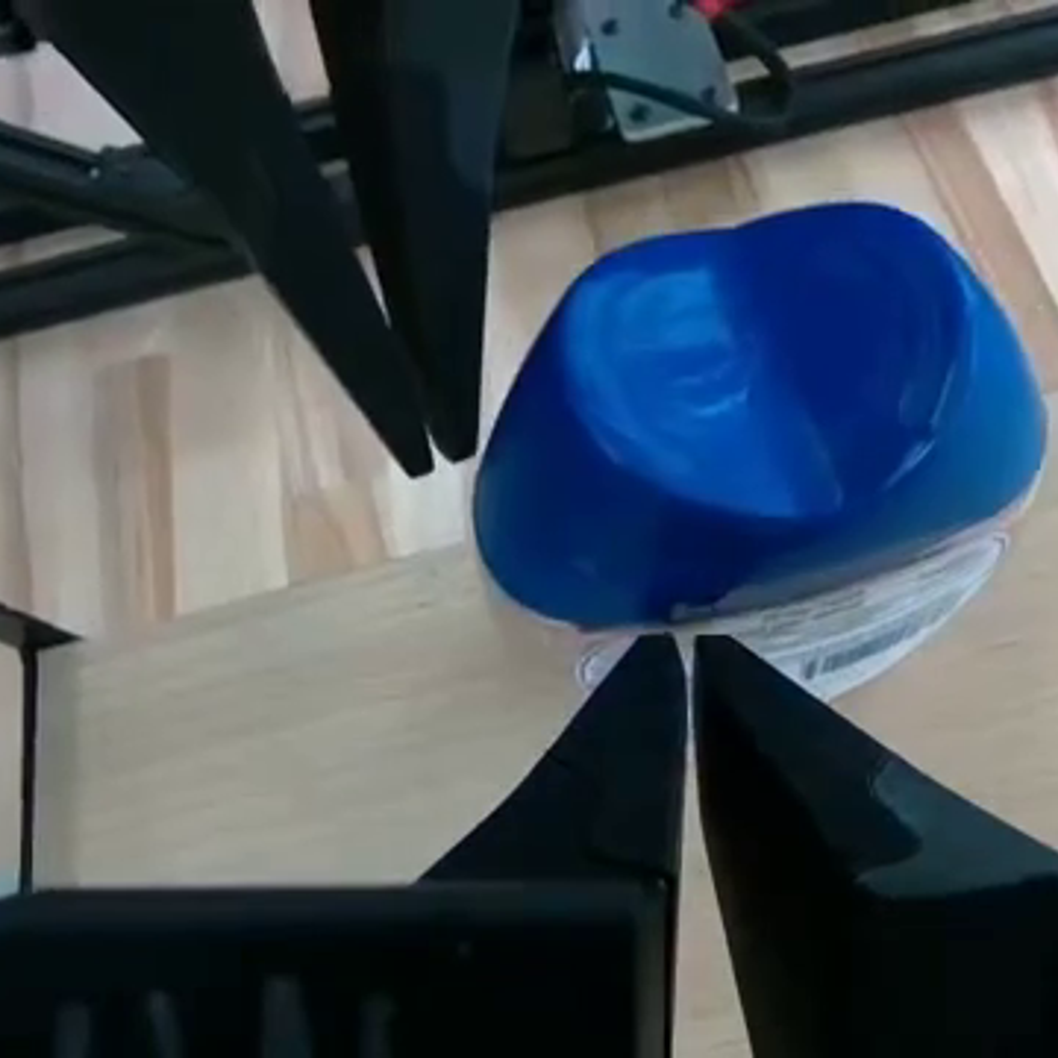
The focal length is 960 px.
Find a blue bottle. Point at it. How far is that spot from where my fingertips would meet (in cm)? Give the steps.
Where the fingertips would meet: pixel (702, 683), depth ≈ 10.9 cm
Blue bottle: pixel (771, 427), depth ≈ 9.7 cm
Ahead = object depth - fingertip depth = 9.7 - 10.9 = -1.2 cm
Right of the fingertips ≈ 0.6 cm
Down from the fingertips ≈ -2.8 cm
Distance = √(ahead² + right² + down²) = √((-1.2)² + 0.6² + (-2.8)²) = 3.1 cm
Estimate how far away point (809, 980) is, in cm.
6.7
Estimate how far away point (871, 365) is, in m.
0.097
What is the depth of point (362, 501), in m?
0.362
